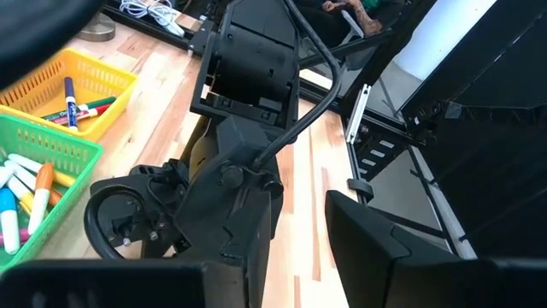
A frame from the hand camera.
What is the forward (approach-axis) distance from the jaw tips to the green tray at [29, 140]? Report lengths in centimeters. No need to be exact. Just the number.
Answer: 21
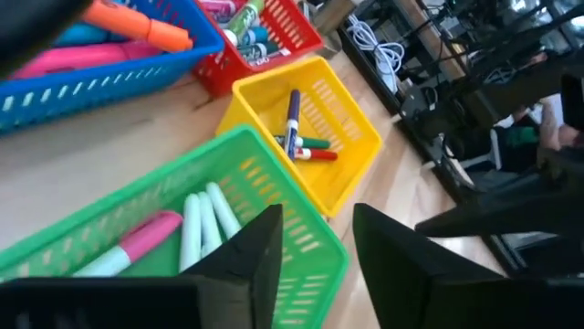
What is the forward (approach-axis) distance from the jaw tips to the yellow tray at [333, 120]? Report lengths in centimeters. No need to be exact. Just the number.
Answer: 22
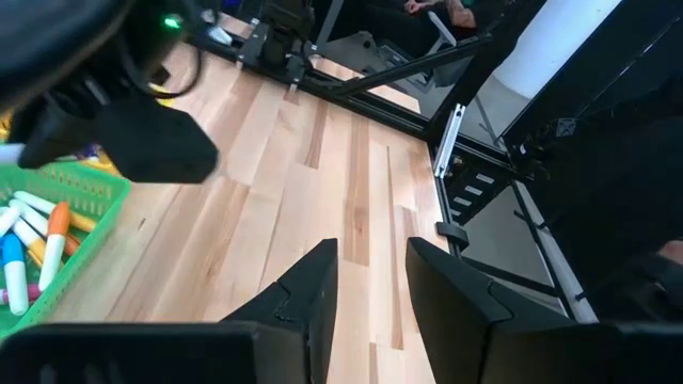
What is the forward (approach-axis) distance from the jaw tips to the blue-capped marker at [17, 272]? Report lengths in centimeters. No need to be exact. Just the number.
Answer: 14
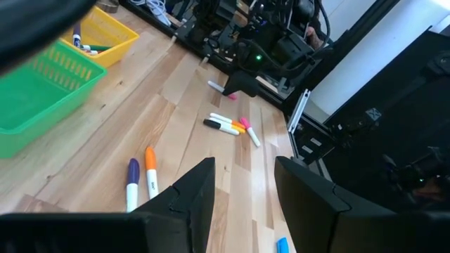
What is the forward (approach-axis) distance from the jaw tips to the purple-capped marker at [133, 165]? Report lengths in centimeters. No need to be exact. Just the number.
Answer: 15
